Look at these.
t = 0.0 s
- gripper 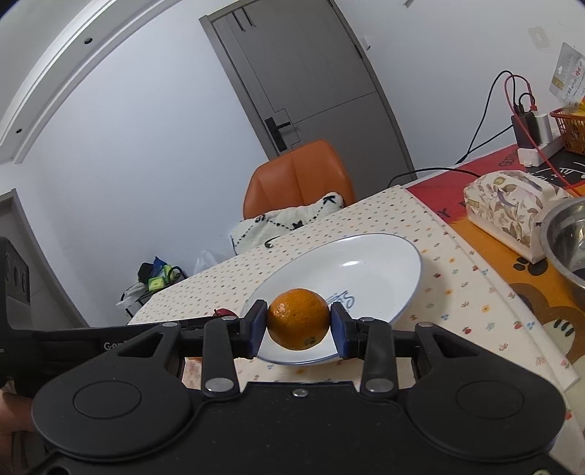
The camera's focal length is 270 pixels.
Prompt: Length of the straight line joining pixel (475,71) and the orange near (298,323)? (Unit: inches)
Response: 39.1 inches

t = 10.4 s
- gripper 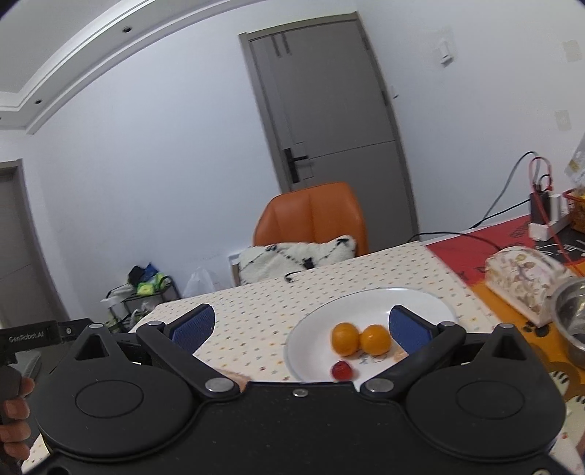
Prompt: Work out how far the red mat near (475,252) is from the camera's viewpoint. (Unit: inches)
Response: 18.8 inches

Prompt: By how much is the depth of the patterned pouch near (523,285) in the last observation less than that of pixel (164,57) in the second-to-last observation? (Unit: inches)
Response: 47.2 inches

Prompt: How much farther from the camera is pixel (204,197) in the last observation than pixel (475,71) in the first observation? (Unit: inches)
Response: 47.3 inches

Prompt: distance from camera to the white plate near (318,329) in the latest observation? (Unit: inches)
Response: 14.4 inches

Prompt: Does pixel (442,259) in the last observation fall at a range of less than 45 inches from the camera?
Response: yes

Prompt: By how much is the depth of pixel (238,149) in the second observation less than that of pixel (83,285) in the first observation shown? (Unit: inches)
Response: 14.9 inches

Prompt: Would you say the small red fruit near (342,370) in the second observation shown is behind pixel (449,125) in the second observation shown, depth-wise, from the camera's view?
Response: no

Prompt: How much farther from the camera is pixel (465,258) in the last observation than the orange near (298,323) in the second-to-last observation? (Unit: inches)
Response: 13.7 inches

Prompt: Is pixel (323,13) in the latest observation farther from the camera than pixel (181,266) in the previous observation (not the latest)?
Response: no

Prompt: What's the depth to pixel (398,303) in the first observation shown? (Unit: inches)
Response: 9.4 inches

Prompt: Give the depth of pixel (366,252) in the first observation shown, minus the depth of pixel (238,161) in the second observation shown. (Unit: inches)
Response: -56.9 inches

